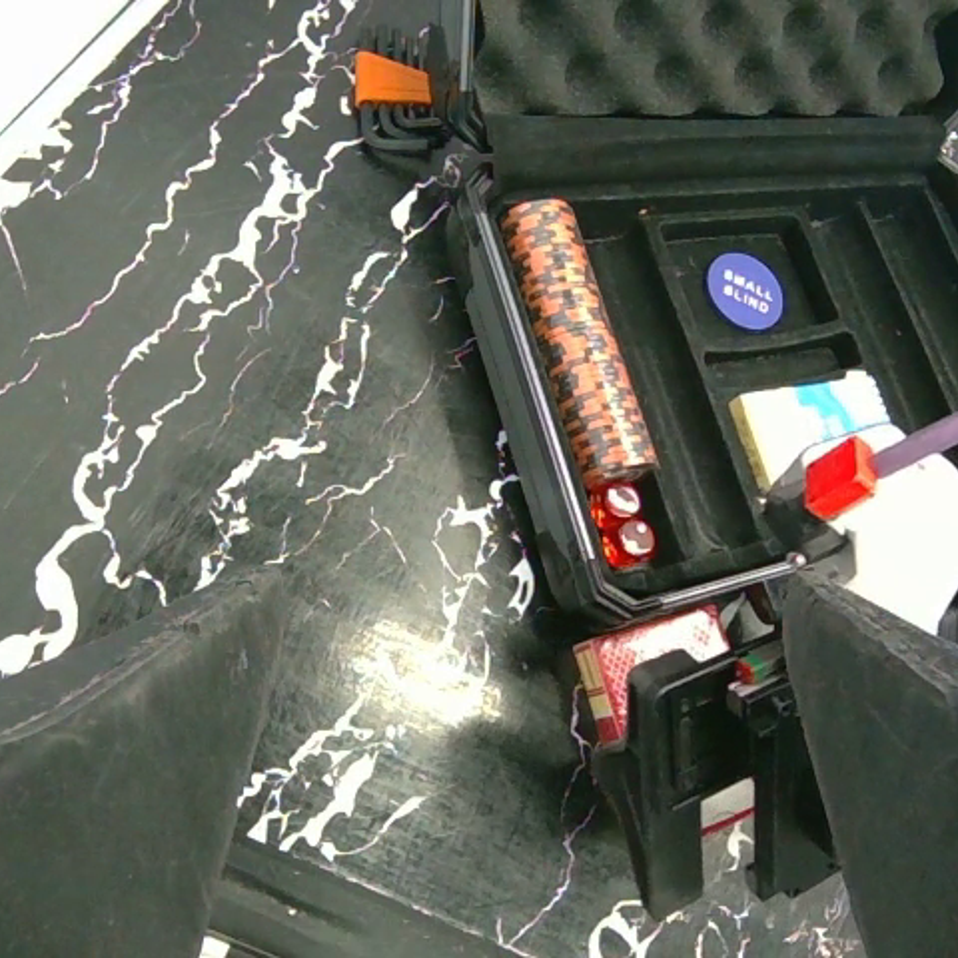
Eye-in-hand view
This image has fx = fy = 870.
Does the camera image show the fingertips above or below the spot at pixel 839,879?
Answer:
above
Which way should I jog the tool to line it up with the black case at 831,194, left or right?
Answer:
right
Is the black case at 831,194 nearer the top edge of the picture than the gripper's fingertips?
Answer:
yes
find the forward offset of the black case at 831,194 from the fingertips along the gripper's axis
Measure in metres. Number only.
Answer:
0.357
